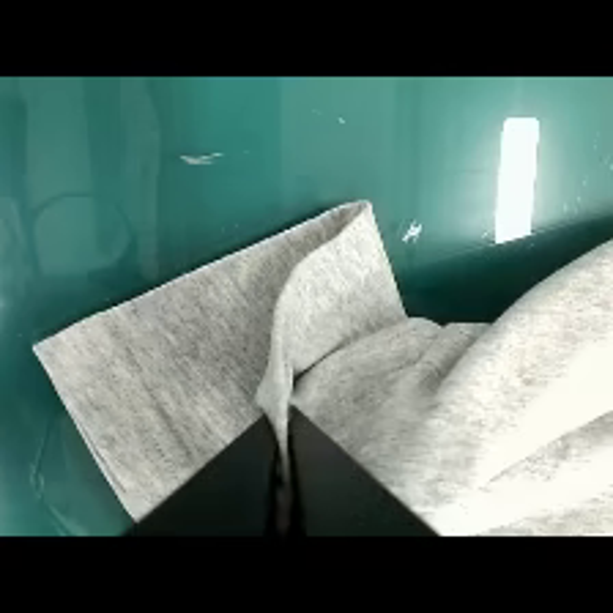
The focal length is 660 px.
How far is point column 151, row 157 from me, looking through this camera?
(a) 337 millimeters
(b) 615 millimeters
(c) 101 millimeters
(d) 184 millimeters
(d)
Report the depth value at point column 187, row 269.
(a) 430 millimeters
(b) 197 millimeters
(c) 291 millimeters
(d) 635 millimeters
(b)
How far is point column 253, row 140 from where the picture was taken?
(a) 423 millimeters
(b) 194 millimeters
(b)
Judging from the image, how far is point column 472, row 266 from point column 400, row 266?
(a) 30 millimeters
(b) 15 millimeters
(a)
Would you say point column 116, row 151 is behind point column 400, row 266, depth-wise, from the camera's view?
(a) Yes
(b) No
(b)
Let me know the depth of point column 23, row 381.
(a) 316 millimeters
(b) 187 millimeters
(b)
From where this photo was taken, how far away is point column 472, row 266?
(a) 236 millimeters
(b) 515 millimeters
(a)
